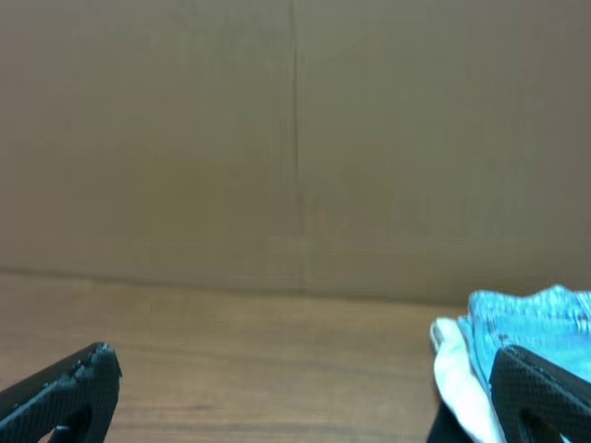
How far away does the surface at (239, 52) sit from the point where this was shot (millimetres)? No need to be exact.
529

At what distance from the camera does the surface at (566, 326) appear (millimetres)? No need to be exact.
475

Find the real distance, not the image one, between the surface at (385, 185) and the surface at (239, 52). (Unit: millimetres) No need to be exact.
274

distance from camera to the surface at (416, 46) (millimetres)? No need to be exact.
488

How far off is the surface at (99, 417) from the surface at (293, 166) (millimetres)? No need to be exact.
522

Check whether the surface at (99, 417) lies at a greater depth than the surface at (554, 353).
no

